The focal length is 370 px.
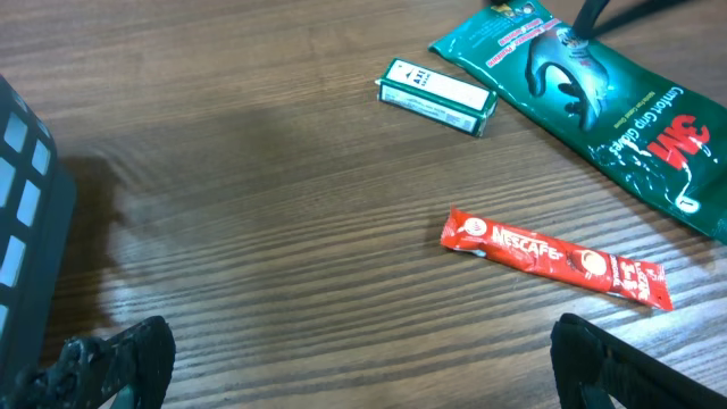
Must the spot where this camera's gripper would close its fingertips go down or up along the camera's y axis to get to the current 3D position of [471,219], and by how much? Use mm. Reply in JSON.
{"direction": "up", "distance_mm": 24}

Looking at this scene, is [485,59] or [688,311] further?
[485,59]

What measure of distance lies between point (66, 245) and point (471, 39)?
375 millimetres

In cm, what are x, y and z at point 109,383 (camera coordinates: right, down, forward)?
(-5.1, 3.5, 7.2)

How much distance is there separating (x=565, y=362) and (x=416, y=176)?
8.33 inches

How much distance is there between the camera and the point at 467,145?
304 mm

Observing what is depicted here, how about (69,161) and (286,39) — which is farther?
(286,39)

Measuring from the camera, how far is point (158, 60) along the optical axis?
34.6cm

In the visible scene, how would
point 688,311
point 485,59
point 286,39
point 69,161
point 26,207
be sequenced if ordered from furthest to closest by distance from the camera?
point 286,39 > point 485,59 > point 69,161 > point 688,311 > point 26,207

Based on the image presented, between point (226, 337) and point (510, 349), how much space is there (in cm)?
17.6

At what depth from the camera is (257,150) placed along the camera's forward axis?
297mm

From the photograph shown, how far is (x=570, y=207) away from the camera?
0.912 ft

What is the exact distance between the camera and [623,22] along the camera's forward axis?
395 mm

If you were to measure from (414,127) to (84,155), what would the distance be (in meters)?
0.267

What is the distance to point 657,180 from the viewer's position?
0.918 ft

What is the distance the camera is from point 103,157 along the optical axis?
29.0 cm

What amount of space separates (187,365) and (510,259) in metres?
0.214

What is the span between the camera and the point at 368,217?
26.9 cm

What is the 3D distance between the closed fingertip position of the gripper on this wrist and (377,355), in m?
0.142

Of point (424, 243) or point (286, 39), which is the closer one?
point (424, 243)

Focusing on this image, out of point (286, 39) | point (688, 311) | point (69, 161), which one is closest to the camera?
point (688, 311)

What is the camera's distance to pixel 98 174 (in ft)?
0.924

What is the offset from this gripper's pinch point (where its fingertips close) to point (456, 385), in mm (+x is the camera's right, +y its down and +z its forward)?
(55, 73, 122)

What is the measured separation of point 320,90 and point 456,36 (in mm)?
144

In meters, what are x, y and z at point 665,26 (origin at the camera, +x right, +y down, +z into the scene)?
(0.322, -0.192, 0.392)

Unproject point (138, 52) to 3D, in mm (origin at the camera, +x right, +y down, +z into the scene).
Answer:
(-219, -147, 351)

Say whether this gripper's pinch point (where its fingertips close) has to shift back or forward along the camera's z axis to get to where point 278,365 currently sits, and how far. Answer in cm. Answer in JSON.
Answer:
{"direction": "forward", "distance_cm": 12.5}
